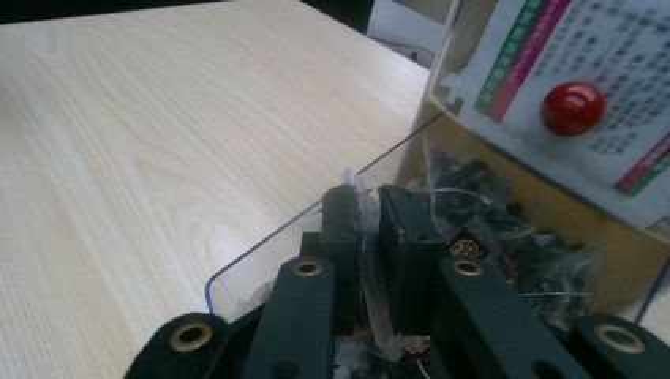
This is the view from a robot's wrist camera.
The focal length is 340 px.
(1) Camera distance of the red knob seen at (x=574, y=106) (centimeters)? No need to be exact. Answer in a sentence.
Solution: The red knob seen at (x=574, y=106) sits 10 cm from the camera.
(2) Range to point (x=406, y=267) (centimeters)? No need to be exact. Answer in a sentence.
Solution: Point (x=406, y=267) appears at a camera distance of 8 cm.
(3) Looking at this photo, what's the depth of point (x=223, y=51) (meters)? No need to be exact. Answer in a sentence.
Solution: Point (x=223, y=51) appears at a camera distance of 0.39 m.
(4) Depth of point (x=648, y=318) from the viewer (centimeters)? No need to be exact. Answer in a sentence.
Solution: From where the picture was taken, point (x=648, y=318) is about 23 cm away.
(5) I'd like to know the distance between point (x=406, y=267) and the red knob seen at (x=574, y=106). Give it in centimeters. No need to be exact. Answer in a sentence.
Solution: The distance separating point (x=406, y=267) and the red knob seen at (x=574, y=106) is roughly 8 cm.
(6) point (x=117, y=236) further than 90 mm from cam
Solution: Yes
